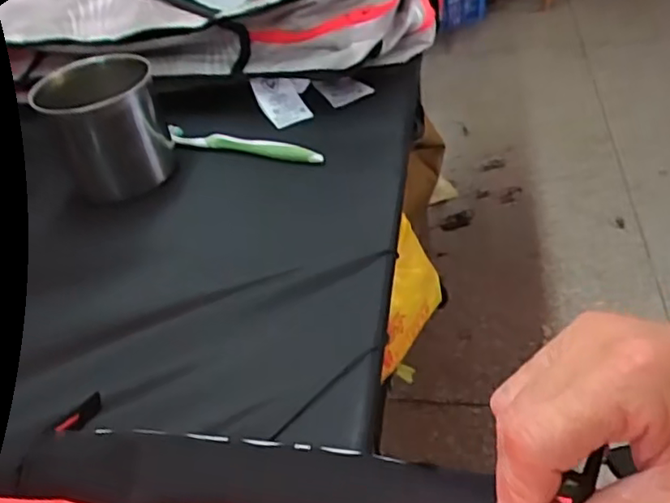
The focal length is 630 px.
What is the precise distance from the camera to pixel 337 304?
1.383 feet

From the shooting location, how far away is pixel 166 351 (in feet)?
1.330

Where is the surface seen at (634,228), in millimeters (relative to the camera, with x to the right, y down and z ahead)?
(731, -56, 1539)

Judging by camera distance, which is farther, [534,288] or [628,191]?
[628,191]

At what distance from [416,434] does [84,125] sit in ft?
2.846

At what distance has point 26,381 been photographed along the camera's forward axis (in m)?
0.413

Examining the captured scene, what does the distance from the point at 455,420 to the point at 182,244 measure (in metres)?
0.836

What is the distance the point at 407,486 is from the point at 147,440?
0.442 ft

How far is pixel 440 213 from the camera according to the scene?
1.660 m

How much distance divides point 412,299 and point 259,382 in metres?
0.395

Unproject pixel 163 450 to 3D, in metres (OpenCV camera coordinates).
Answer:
(-0.087, 0.101, 0.321)

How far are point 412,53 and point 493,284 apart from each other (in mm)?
851

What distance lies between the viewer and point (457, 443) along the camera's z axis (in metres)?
1.145

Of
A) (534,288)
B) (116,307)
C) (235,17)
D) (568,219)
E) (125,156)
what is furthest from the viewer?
(568,219)

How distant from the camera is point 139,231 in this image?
0.503 m

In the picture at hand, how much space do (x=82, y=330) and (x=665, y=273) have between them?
1338 millimetres

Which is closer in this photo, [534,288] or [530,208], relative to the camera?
[534,288]

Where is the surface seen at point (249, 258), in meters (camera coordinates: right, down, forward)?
(-0.067, 0.005, 0.494)

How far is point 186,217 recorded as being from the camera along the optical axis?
51.9cm

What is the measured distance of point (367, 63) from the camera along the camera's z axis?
2.152 ft

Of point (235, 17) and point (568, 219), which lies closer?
point (235, 17)

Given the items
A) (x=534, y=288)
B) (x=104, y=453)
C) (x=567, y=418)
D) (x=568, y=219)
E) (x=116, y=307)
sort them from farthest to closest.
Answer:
(x=568, y=219)
(x=534, y=288)
(x=116, y=307)
(x=104, y=453)
(x=567, y=418)

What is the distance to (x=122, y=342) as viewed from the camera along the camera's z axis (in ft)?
1.371
